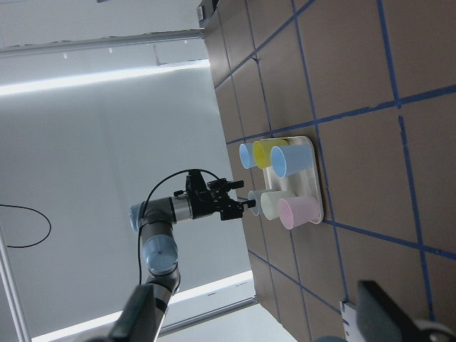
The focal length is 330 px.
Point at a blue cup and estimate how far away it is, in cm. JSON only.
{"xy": [290, 159], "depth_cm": 75.3}
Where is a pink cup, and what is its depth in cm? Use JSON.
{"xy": [296, 210], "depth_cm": 77.7}
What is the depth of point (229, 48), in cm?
115.6
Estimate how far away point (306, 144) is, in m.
0.787
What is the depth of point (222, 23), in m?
1.171
